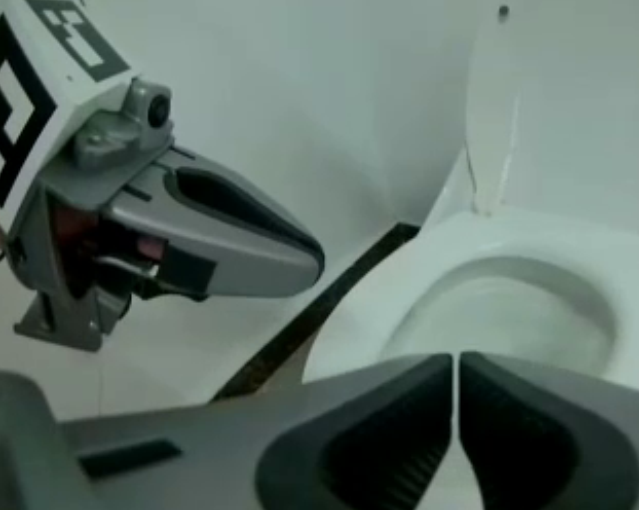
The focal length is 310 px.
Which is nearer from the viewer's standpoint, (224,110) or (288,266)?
(288,266)

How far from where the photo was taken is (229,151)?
736mm

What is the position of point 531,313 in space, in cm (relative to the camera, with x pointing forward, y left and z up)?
(42.3, -32.9, -10.9)

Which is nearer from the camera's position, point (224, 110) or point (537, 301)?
point (537, 301)

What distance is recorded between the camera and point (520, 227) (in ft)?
1.24

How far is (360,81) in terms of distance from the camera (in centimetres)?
91.7

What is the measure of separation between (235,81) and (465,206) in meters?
0.59

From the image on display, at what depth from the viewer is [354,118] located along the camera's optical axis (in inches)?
37.26

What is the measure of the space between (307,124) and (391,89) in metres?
0.29

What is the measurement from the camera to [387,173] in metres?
1.08

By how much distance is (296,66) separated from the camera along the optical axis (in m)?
0.77

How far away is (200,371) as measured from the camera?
0.77 m

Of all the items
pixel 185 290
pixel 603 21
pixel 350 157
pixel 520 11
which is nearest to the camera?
pixel 185 290

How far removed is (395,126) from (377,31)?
0.30 m

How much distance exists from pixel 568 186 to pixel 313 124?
701mm

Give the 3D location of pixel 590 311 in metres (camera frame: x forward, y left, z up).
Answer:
(0.310, -0.349, -0.094)

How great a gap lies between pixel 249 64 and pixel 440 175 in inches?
24.99

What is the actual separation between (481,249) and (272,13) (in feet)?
2.43

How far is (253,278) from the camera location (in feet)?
0.50

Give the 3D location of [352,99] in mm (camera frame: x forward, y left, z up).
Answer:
(920, -78, 485)

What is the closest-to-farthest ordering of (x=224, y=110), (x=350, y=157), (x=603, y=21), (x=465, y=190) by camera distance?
(x=603, y=21) < (x=465, y=190) < (x=224, y=110) < (x=350, y=157)

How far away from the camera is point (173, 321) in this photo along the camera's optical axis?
0.71 m

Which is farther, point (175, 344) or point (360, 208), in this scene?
point (360, 208)
